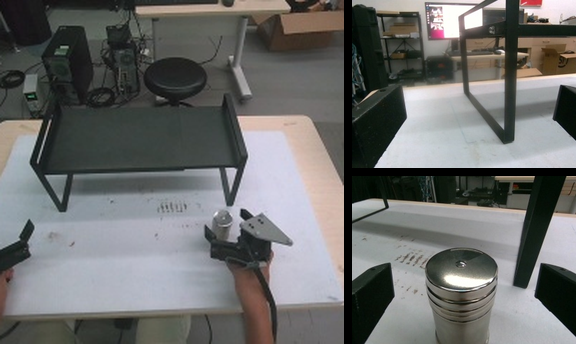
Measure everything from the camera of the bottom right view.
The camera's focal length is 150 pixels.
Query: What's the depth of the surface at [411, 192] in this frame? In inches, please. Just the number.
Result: 74.6
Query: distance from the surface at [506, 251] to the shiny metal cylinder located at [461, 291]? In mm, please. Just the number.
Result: 189
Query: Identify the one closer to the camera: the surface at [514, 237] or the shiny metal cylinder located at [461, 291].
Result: shiny metal cylinder located at [461, 291]
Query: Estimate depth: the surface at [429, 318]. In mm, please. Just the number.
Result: 147
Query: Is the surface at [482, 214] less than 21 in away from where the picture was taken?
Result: yes
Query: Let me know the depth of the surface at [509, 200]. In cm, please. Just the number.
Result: 158.2
